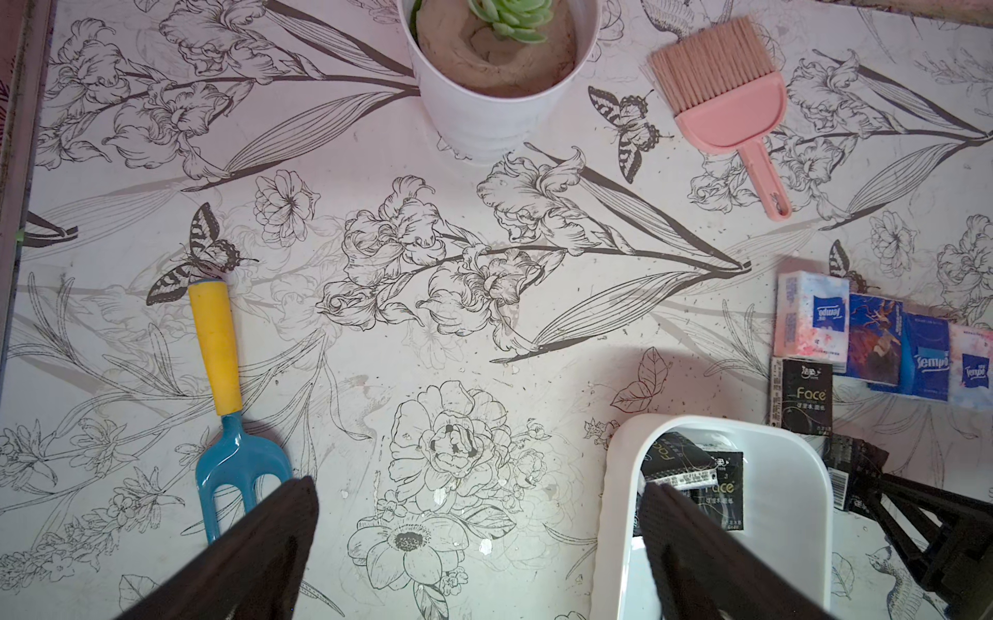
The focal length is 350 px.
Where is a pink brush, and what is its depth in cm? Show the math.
Pixel: (719, 76)
Edges: (699, 32), (782, 220)
Apparent span = sqrt((782 - 699)^2 + (220 - 32)^2) = 206 px
Actual span: about 19.6 cm
Depth = focal length * actual span / apparent span = 350 * 19.6 / 206 = 33.3 cm
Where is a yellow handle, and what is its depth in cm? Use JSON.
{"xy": [208, 293], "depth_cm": 27.8}
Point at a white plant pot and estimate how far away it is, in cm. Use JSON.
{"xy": [484, 125], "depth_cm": 24.4}
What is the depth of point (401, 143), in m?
0.324
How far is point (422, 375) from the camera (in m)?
0.308
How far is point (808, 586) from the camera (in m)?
0.259
